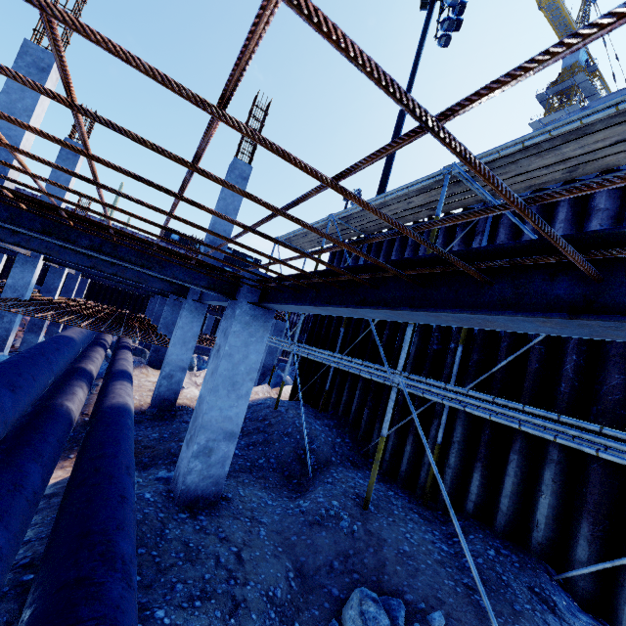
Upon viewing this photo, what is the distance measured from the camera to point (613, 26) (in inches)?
20.2

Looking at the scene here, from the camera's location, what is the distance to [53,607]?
6.31 feet

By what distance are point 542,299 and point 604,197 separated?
211 inches

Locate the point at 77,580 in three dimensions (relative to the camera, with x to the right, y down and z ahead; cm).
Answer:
(-158, 179, 210)

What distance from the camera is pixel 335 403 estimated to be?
921 centimetres

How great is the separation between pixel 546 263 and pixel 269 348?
14694 mm

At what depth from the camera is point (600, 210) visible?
16.5 feet

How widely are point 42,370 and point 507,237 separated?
8.26 meters

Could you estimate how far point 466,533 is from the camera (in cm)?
489

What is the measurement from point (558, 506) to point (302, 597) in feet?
12.3

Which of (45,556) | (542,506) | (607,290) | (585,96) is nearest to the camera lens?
(607,290)

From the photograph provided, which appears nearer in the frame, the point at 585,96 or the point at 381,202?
the point at 381,202

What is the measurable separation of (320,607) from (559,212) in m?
6.89

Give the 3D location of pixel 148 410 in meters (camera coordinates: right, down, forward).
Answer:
(-4.50, 2.66, 8.55)

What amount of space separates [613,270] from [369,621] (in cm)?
366

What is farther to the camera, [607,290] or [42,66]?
[42,66]

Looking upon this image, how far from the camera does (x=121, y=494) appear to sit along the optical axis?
3.15 metres

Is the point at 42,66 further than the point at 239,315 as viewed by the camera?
Yes

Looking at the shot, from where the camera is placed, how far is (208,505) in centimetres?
456

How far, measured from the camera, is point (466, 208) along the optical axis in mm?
7258

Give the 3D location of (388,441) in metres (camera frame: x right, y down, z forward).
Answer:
(1.73, 2.93, 7.14)

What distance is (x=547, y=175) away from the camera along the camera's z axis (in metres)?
5.36

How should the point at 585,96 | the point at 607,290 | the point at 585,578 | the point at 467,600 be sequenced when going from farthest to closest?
the point at 585,96 > the point at 585,578 > the point at 467,600 > the point at 607,290
